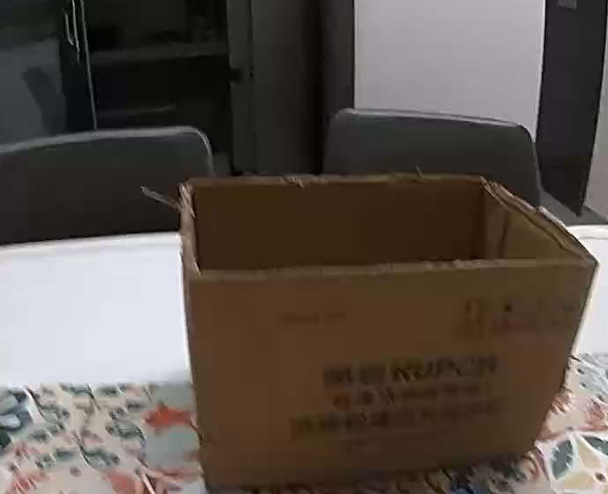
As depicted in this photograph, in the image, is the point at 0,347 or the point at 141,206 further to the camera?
the point at 141,206

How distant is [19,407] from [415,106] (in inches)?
52.97

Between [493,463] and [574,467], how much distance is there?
65 millimetres

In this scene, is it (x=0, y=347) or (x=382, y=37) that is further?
(x=382, y=37)

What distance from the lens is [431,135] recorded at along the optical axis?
0.865 meters

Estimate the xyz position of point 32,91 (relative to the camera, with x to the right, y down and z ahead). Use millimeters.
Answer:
(-759, -478, 1389)

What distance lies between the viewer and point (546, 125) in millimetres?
3302

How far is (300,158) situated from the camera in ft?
5.643

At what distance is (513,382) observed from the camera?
29.8cm

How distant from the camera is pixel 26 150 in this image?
27.10 inches

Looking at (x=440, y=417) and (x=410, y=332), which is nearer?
(x=410, y=332)

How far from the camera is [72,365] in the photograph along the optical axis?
414mm

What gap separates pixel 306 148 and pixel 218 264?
4.465ft

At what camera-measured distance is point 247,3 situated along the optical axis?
4.957ft

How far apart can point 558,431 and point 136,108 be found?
2.383 metres

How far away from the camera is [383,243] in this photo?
404 millimetres

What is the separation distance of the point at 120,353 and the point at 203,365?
20.7 centimetres

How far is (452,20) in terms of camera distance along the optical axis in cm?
139.0

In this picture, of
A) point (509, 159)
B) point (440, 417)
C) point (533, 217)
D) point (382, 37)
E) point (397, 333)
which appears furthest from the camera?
point (382, 37)

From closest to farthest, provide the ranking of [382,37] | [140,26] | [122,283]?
[122,283] < [382,37] < [140,26]

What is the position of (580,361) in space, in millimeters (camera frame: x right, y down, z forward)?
(257, 94, 445)

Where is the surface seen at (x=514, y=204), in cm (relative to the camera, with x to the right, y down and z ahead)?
(15.1, -3.4, 36.8)

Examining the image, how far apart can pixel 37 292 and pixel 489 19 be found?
139.2 centimetres
